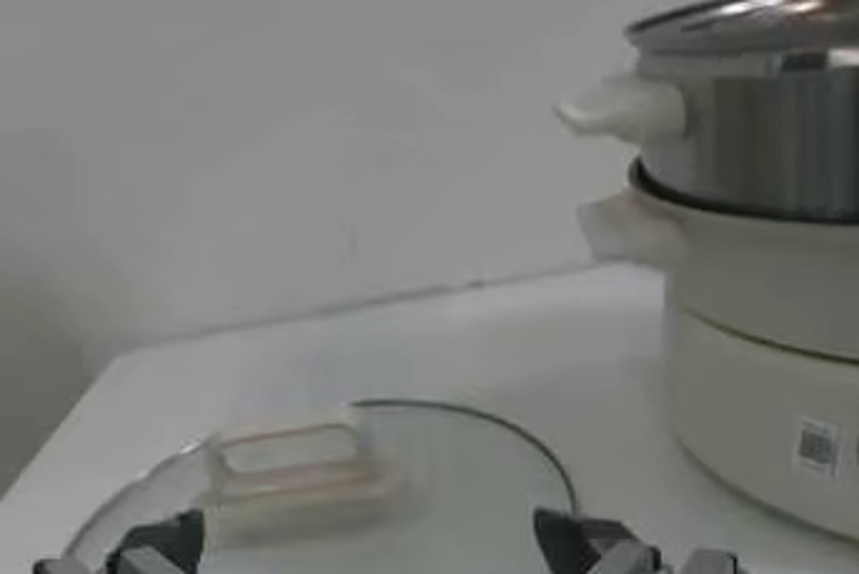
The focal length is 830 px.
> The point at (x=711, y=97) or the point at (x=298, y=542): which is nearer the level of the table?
The one that's lower is the point at (x=298, y=542).
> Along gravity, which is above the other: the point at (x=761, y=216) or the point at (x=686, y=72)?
Of the point at (x=761, y=216) and the point at (x=686, y=72), the point at (x=686, y=72) is higher.
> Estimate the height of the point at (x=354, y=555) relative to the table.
Relative to the table, the height of the point at (x=354, y=555) is 0.000 meters.
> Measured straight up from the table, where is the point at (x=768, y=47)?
The point at (x=768, y=47) is 0.212 meters above the table.
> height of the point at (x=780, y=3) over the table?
Relative to the table, the height of the point at (x=780, y=3) is 0.210 meters.
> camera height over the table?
The lens's height over the table is 0.252 meters.
